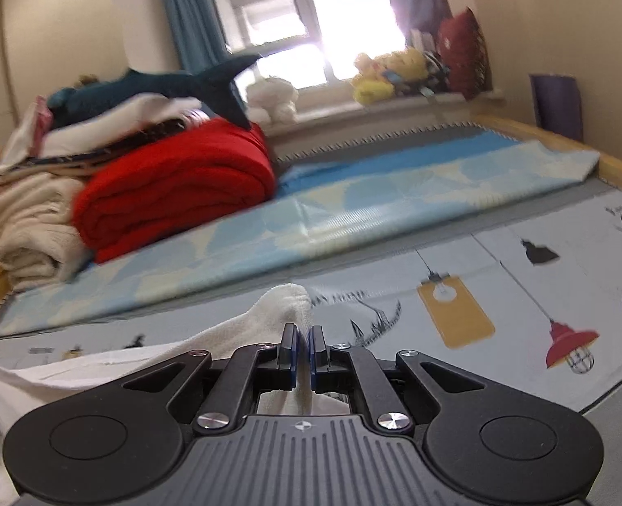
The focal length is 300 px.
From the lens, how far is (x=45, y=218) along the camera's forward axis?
688 mm

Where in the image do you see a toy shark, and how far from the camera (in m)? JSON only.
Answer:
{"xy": [176, 83], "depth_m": 0.734}

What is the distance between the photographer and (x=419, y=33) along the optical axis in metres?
1.223

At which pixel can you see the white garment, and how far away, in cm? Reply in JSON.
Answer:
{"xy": [266, 313], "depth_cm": 15.0}

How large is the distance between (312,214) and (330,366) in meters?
0.537

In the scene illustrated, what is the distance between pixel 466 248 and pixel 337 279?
19.3cm

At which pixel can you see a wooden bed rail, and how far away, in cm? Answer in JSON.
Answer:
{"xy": [552, 137], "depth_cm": 63.3}

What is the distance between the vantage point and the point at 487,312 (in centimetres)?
29.1

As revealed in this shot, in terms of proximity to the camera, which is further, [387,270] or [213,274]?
[213,274]

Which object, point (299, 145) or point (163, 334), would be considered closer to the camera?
point (163, 334)

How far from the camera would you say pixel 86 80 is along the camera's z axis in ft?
2.808

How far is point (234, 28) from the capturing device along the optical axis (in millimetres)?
1570

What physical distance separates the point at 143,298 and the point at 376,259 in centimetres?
41.1

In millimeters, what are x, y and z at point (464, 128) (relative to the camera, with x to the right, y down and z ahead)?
(582, -472, 986)

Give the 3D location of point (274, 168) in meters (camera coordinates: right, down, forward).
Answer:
(-0.122, -0.289, 1.012)

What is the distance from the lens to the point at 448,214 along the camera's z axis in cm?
47.7

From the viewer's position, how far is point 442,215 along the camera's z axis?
478 millimetres

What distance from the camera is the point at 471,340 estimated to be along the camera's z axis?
26.9 cm

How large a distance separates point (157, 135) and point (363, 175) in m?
0.558

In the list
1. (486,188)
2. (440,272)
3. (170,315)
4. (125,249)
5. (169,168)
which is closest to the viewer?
(440,272)
